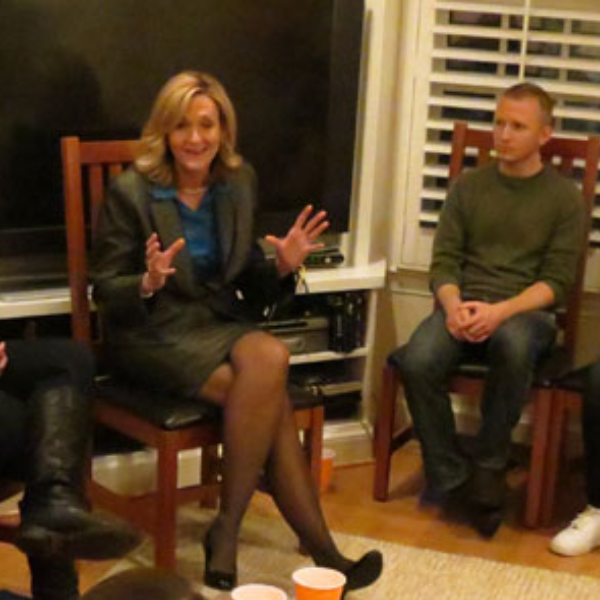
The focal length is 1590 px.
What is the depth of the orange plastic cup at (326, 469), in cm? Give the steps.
Opposite edges: (328, 447), (324, 490)
Actual span ≈ 11.9 cm
Span in the image = sqrt((328 - 324)^2 + (490 - 447)^2) = 43 px
Depth = focal length * actual span / span in the image = 1590 * 11.9 / 43 = 440.0 cm
